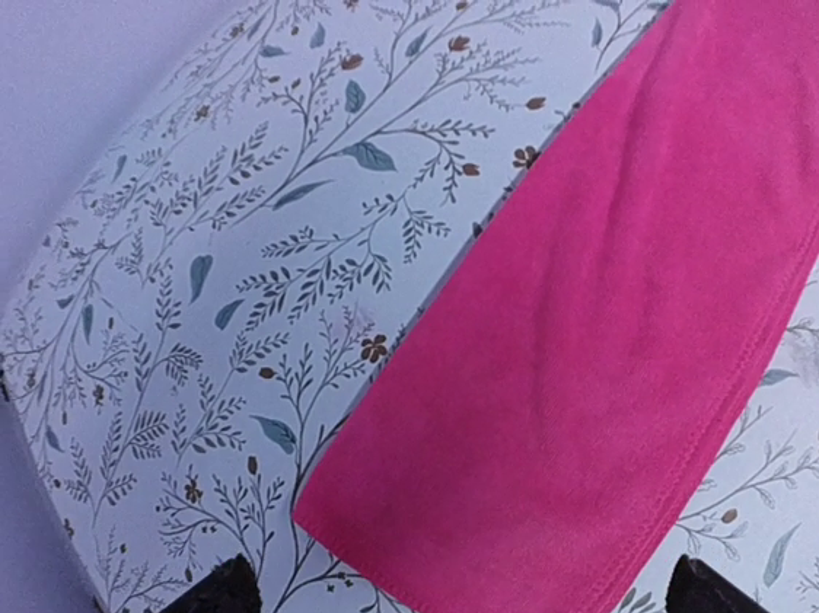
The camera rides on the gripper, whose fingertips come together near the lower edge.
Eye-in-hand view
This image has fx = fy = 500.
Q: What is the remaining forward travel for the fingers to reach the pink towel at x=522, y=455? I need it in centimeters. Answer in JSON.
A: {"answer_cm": 11.1}
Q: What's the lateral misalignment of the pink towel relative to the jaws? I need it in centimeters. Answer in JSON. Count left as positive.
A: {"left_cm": -2.6}
